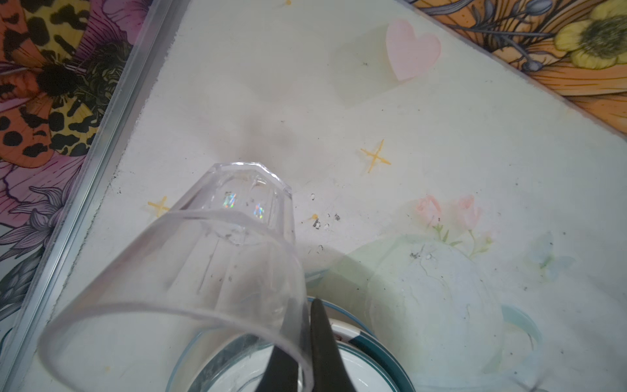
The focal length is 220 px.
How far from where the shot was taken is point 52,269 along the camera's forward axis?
0.232m

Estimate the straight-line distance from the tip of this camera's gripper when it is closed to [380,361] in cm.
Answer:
12.3

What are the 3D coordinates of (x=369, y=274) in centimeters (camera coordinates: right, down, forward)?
(6.0, 7.5, 20.7)

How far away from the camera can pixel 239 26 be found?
0.630 ft

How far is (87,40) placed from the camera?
0.188 meters

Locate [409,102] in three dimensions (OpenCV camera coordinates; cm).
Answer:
(9.6, -7.4, 20.2)

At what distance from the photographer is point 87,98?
0.686 ft

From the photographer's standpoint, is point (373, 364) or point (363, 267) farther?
point (363, 267)

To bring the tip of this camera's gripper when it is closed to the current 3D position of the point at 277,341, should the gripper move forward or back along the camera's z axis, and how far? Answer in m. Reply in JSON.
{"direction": "back", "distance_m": 0.021}

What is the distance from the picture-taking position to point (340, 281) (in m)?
0.205

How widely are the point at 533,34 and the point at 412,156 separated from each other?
13.8 cm

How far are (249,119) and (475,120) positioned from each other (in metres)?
0.210

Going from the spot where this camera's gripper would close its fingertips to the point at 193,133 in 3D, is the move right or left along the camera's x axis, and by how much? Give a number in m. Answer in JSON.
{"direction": "left", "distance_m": 0.098}

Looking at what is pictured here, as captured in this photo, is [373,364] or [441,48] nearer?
[373,364]

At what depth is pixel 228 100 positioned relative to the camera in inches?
7.65

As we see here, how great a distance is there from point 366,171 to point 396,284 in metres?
0.104

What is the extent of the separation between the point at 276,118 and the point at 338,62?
0.073 m

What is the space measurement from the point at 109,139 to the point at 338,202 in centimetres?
24.7

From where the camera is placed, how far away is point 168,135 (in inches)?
7.59

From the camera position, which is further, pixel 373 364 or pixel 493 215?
pixel 493 215

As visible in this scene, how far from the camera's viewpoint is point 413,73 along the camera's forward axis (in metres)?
0.201

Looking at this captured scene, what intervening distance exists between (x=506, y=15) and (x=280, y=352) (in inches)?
11.14

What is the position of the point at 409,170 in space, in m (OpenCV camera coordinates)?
(0.097, -0.016, 0.204)

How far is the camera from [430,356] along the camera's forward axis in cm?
21.3

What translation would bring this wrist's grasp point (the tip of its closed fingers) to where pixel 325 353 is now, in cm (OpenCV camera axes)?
(0.7, -0.5, -2.9)
